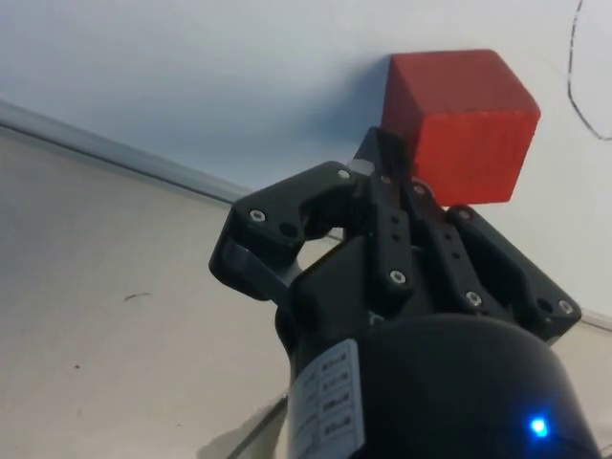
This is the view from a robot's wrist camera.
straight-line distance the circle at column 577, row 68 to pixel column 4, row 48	10 in
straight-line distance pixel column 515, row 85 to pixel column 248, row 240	6 in
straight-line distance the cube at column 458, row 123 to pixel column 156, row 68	5 in
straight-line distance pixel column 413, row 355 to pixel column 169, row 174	8 in
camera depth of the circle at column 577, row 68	11 in
